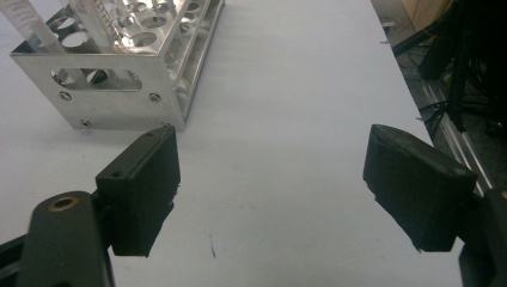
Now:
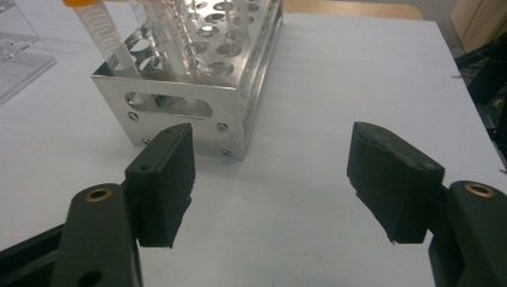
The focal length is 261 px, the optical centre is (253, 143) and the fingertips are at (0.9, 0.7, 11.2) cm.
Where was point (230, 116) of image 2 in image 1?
[159, 85]
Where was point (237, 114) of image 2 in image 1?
[165, 82]
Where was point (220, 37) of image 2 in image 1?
[146, 11]
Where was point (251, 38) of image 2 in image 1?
[176, 10]
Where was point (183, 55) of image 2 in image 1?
[105, 27]
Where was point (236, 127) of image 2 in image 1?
[168, 96]
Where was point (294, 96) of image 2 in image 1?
[235, 70]
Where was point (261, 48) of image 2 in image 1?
[195, 24]
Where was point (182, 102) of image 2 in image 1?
[111, 76]
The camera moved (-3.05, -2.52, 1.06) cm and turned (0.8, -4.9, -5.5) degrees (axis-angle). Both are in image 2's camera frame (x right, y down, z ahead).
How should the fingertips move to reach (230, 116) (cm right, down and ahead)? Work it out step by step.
Same point in image 1: (159, 85)
Lens distortion: small
With the camera's turn undone = (159, 85) rotated by (-0.8, 4.9, 5.5) degrees = (189, 83)
Disparity in x = 189 - 230 = -41 px
Pixels from centre = 189 - 253 = -64 px
Depth = (focal length * move right - pixels from centre * move ahead) / disparity = (261 * (-3.05) - (-64) * 1.06) / (-41) = (-796.05 - (-67.84)) / (-41) = -728.21 / (-41) = 17.8 cm
Right of the camera = (x - centre x) * depth / focal length = (230 - 253) * 17.8 / 261 = -1.6 cm
Down from the camera = (y - centre y) * depth / focal length = (116 - 143) * 17.8 / 261 = -1.8 cm
From the fingertips = (right, down, depth) - fingertips = (-1.6, -1.8, 17.8) - (0.9, 0.7, 11.2) = (-2.5, -2.5, 6.6) cm
Would the fingertips close on that exact spot? no
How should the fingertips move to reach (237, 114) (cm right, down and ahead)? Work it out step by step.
Same point in image 1: (165, 82)
Lens distortion: small
With the camera's turn undone = (165, 82) rotated by (-0.8, 4.9, 5.5) degrees = (195, 80)
Disparity in x = 195 - 237 = -42 px
Pixels from centre = 195 - 253 = -58 px
Depth = (focal length * move right - pixels from centre * move ahead) / disparity = (261 * (-3.05) - (-58) * 1.06) / (-42) = (-796.05 - (-61.48)) / (-42) = -734.57 / (-42) = 17.5 cm
Right of the camera = (x - centre x) * depth / focal length = (237 - 253) * 17.5 / 261 = -1.1 cm
Down from the camera = (y - centre y) * depth / focal length = (114 - 143) * 17.5 / 261 = -1.9 cm
From the fingertips = (right, down, depth) - fingertips = (-1.1, -1.9, 17.5) - (0.9, 0.7, 11.2) = (-2.0, -2.6, 6.3) cm
Would the fingertips close on that exact spot? no
